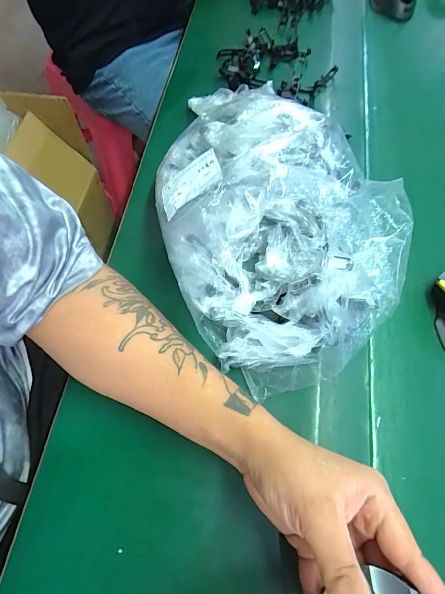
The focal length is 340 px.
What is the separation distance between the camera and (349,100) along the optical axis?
0.491 meters

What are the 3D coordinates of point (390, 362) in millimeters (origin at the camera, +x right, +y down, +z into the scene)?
(174, 68, 355)

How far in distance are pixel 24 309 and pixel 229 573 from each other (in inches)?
10.79

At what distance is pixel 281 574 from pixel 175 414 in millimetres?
150

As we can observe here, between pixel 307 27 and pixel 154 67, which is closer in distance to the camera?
pixel 307 27

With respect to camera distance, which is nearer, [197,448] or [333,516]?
[333,516]

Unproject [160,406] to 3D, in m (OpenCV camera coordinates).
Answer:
(-0.053, 0.093, 0.291)

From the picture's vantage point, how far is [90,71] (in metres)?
0.761

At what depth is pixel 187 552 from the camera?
287 mm

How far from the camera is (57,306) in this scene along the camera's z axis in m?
0.299

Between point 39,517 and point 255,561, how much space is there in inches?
7.56

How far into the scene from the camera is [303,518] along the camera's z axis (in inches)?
8.44

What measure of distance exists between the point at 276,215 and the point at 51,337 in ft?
0.840

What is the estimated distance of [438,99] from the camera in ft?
3.454

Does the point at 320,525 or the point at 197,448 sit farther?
the point at 197,448

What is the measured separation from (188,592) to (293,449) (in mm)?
153

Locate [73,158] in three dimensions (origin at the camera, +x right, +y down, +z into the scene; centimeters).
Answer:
(-35.9, -33.4, 82.7)

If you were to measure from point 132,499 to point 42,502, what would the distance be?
0.274ft

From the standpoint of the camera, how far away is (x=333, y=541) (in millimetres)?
206

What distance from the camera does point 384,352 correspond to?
0.356 m

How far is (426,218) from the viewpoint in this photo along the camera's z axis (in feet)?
5.382

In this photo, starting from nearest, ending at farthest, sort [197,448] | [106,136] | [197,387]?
[197,387]
[197,448]
[106,136]

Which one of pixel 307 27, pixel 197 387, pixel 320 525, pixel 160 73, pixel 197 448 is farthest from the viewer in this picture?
pixel 160 73
